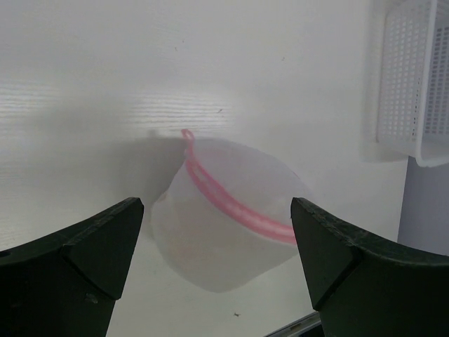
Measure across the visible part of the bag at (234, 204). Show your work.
Actual size ≈ 23.3 cm
Opposite edges: (201, 287), (256, 150)
Size in the image = √((256 - 201)² + (287 - 150)²) = 148 px
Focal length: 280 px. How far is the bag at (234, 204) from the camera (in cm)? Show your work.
Depth = focal length × actual size / size in the image = 280 × 23.3 / 148 = 44.1 cm
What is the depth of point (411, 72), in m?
0.52
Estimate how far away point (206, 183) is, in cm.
39.5
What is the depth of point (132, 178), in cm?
34.6
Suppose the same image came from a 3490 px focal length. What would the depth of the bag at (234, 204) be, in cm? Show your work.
Depth = focal length × actual size / size in the image = 3490 × 23.3 / 148 = 549.4 cm
